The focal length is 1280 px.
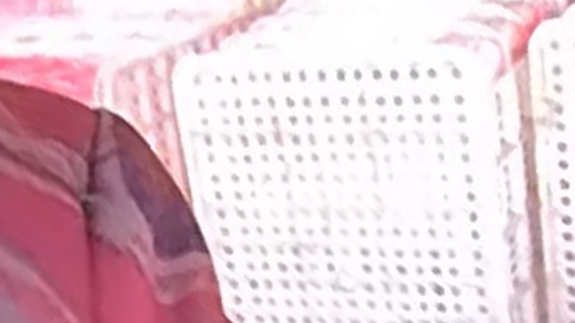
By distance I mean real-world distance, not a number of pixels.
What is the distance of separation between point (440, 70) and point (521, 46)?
125 mm

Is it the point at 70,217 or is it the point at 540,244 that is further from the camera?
the point at 540,244

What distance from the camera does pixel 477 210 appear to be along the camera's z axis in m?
1.242

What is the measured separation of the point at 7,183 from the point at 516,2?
3.888ft

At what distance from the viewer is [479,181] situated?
48.56 inches

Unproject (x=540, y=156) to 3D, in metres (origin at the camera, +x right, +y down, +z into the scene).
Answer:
(0.256, -0.005, 1.279)

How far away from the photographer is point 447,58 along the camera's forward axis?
1.202 m

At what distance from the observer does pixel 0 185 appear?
177 mm

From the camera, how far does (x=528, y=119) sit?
4.188 feet

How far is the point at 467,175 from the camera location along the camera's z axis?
1226 millimetres

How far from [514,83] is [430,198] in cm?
14.9

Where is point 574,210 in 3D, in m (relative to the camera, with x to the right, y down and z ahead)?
(0.294, 0.050, 1.291)

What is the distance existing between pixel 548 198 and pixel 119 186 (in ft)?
3.766

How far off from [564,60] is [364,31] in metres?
0.259

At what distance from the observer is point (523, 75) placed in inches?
50.13

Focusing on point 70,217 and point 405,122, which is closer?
point 70,217

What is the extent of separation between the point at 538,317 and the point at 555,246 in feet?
0.290

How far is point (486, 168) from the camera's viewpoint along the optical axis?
1235 millimetres

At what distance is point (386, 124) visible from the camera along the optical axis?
4.083ft

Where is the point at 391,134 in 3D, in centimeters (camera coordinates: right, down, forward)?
(10.2, -2.7, 125.1)
